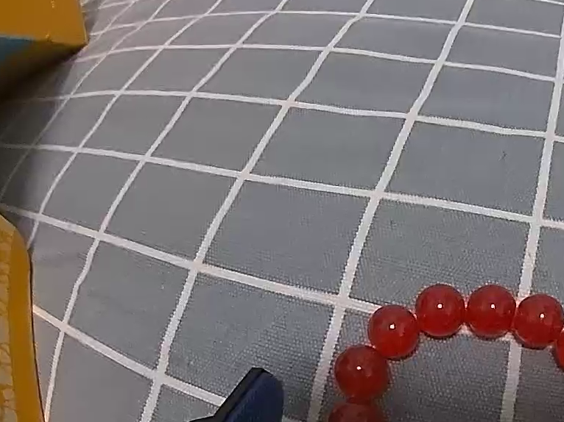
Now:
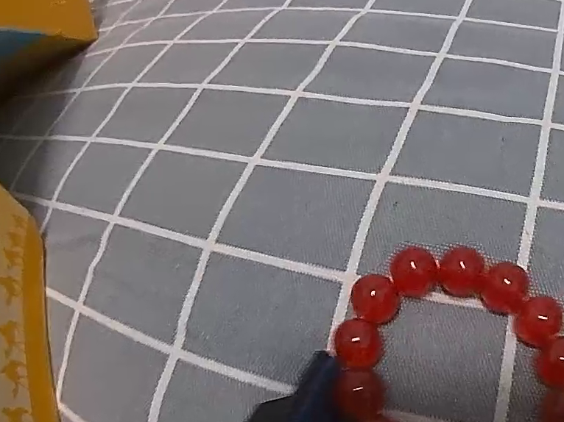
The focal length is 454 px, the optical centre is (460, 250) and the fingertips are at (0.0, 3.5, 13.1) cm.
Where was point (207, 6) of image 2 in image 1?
[199, 10]
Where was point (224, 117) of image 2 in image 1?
[214, 128]
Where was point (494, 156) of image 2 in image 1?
[494, 172]
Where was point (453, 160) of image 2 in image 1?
[451, 176]
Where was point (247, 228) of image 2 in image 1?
[236, 248]
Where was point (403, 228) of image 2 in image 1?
[399, 249]
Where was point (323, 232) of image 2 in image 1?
[315, 253]
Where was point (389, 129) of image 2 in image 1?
[384, 142]
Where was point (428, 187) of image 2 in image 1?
[425, 205]
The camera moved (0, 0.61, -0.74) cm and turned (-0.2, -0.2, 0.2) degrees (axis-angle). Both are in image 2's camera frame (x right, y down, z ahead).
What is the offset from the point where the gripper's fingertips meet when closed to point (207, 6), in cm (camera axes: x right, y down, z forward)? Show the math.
In image 1: (199, 10)
Lens distortion: too large to triangulate
Estimated depth ≈ 21.4 cm
Right of the camera ≈ -15.4 cm
Down from the camera ≈ -14.8 cm
Offset = (right, down, depth) − fingertips = (-15.4, -14.8, 21.4) − (0.0, 3.5, 13.1) = (-15.4, -18.3, 8.3) cm
Is that point where the fingertips would close? no
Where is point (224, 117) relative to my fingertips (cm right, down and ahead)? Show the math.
In image 1: (214, 128)
Lens distortion: too large to triangulate
Estimated depth ≈ 16.2 cm
Right of the camera ≈ -9.7 cm
Down from the camera ≈ -5.4 cm
Offset = (right, down, depth) − fingertips = (-9.7, -5.4, 16.2) − (0.0, 3.5, 13.1) = (-9.7, -8.9, 3.1) cm
Is that point where the fingertips would close? no
